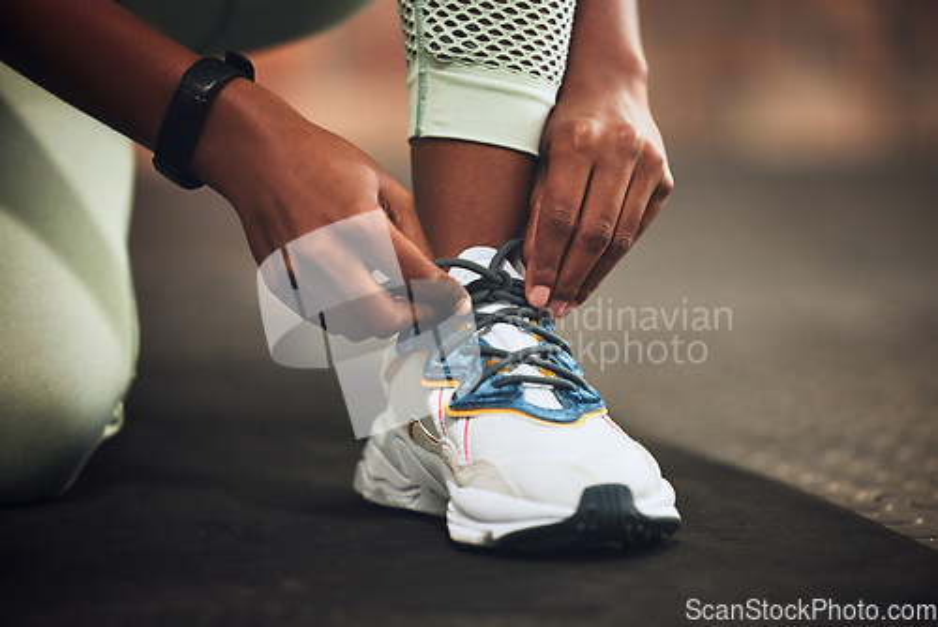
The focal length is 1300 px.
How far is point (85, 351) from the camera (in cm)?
74.4
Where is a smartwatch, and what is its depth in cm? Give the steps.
Location: (194, 113)
Edges: (164, 175), (227, 53)
Size in pixels = sqrt((227 - 164)^2 + (175 - 53)^2) = 137 px
True size ≈ 6.0 cm
Depth = focal length * true size / size in pixels = 1300 * 6.0 / 137 = 56.9 cm
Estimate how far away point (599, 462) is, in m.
0.557
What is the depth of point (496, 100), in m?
0.650
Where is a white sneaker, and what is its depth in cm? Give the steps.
Location: (513, 436)
Edges: (430, 353), (621, 541)
Size in pixels = sqrt((621 - 430)^2 + (541 - 353)^2) = 268 px
True size ≈ 11.9 cm
Depth = focal length * true size / size in pixels = 1300 * 11.9 / 268 = 57.7 cm
